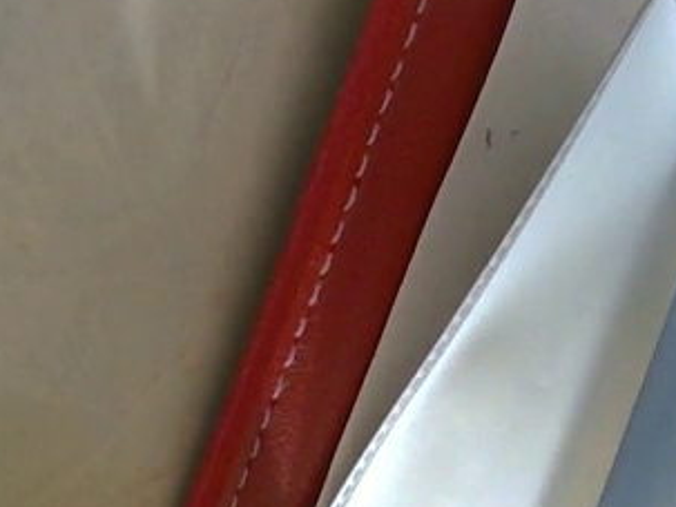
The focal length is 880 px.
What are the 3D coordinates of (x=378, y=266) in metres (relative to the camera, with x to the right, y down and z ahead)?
(0.004, 0.001, 0.084)

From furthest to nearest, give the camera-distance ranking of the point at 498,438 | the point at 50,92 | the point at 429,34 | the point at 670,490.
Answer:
the point at 670,490 > the point at 498,438 > the point at 429,34 > the point at 50,92

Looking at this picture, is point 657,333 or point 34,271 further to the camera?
point 657,333

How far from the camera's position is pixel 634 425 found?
0.134 meters

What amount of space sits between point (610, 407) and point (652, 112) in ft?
0.135

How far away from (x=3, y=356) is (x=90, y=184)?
0.046 ft

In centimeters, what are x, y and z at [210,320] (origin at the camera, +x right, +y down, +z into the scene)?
(-1.1, 0.6, 7.6)

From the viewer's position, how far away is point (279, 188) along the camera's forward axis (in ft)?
0.259

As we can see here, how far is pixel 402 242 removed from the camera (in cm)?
8.6

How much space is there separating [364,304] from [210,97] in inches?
0.97

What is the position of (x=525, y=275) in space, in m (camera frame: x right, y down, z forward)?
(0.021, 0.003, 0.102)

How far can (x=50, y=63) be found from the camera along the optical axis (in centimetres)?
6.1

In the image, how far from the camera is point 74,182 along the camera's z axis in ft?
0.209

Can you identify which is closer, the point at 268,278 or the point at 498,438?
the point at 268,278

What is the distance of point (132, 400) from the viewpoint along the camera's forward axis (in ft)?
0.234

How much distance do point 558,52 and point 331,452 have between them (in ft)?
0.163

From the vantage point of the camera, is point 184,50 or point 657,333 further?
point 657,333

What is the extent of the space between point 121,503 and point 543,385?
0.193ft

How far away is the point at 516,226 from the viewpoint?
0.100m

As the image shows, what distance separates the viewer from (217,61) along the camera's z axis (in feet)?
0.234

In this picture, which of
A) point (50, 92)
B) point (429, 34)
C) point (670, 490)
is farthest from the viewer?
point (670, 490)

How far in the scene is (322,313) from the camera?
80mm
